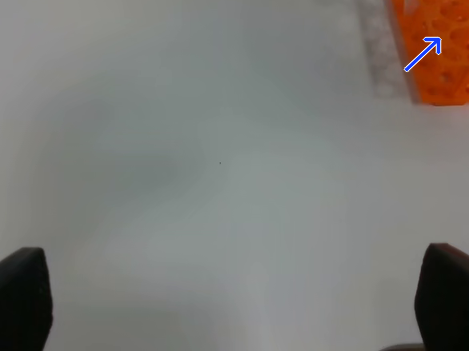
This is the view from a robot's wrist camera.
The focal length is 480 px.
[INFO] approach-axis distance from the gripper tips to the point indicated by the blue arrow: 13.8 in
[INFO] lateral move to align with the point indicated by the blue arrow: right: 7.7 in
